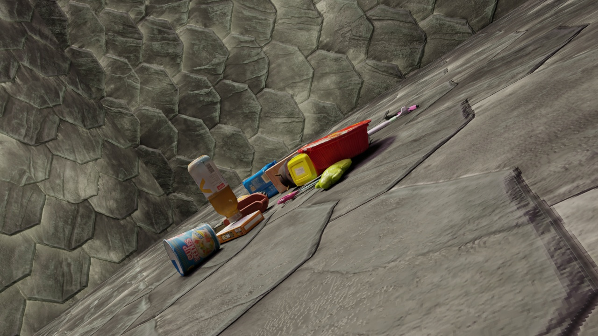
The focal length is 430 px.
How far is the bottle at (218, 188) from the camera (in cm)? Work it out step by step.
Opposite edges: (195, 159), (237, 220)
Physical span across the view ≈ 19.5 cm
Span in pixels = √((237 - 195)² + (220 - 159)²) = 74 px
Distance from the camera = focal length · physical span / span in pixels = 430 · 19.5 / 74 = 113.3 cm
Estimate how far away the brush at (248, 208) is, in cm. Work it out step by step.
Opposite edges: (223, 221), (268, 204)
Physical span across the view ≈ 13.2 cm
Span in pixels = √((268 - 223)² + (221 - 204)²) = 48 px
Distance from the camera = focal length · physical span / span in pixels = 430 · 13.2 / 48 = 118.2 cm
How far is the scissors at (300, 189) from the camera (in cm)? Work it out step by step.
Opposite edges: (277, 202), (321, 177)
Physical span across the view ≈ 12.7 cm
Span in pixels = √((321 - 277)² + (202 - 177)²) = 51 px
Distance from the camera = focal length · physical span / span in pixels = 430 · 12.7 / 51 = 107.1 cm
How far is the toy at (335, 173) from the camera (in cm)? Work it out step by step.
Opposite edges: (319, 188), (349, 158)
Physical span across the view ≈ 9.2 cm
Span in pixels = √((349 - 319)² + (188 - 158)²) = 42 px
Distance from the camera = focal length · physical span / span in pixels = 430 · 9.2 / 42 = 94.2 cm
